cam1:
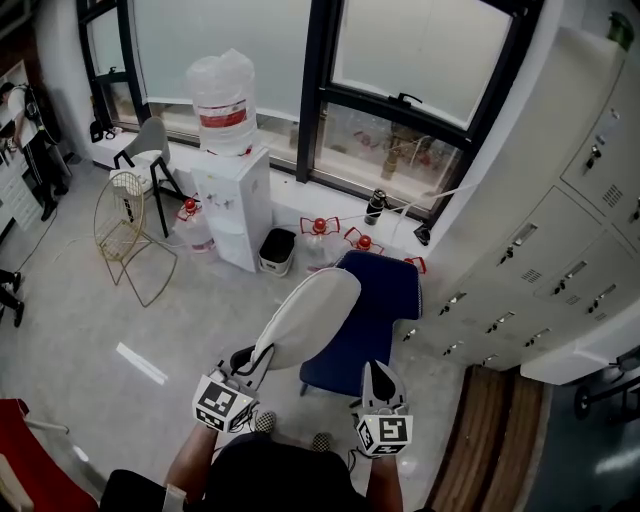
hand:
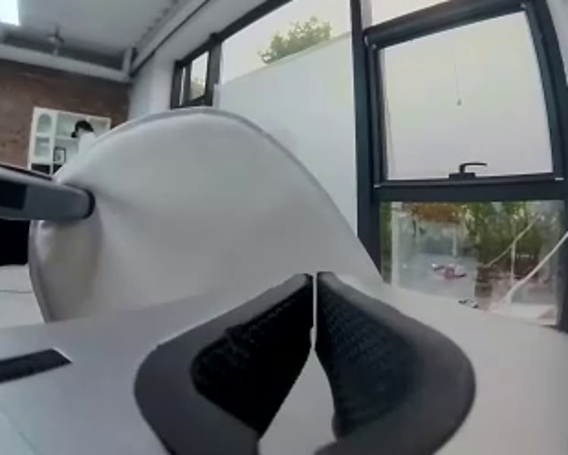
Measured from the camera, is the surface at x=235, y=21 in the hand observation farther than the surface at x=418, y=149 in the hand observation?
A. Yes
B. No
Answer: A
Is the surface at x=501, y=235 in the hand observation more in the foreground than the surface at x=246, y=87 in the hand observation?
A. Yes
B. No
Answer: A
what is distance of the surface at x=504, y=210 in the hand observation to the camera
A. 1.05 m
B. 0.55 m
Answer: A
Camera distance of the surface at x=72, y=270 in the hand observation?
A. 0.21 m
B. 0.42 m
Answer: A
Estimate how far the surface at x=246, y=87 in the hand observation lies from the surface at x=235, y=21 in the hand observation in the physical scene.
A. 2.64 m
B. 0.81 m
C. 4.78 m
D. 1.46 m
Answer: B
